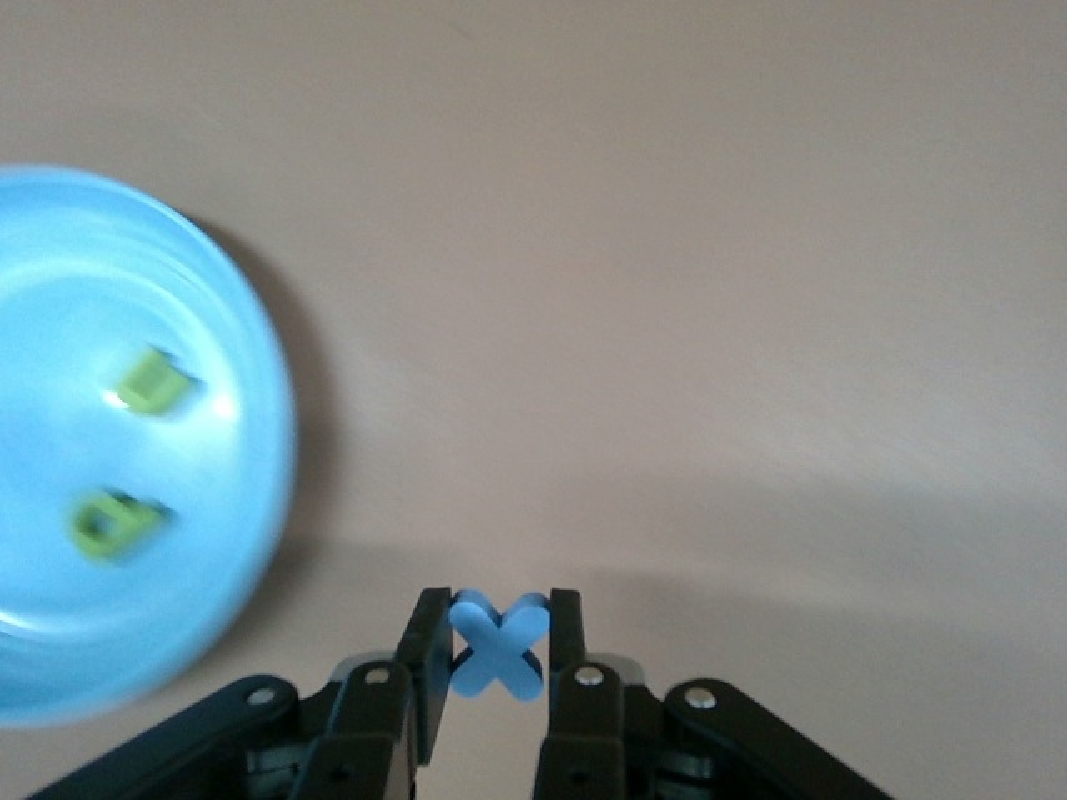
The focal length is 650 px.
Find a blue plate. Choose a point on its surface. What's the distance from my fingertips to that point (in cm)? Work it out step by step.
Where the fingertips would meet: pixel (498, 651), depth ≈ 16.4 cm
Blue plate: pixel (150, 442), depth ≈ 24.8 cm
Forward = object depth - fingertip depth = 24.8 - 16.4 = 8.4 cm
Right of the fingertips ≈ -14.0 cm
Down from the fingertips ≈ -4.9 cm
Total distance = √(forward² + right² + down²) = √(8.4² + (-14.0)² + (-4.9)²) = 17.0 cm
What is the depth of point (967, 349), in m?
0.245
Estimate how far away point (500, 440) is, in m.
0.249
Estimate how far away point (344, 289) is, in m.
0.255
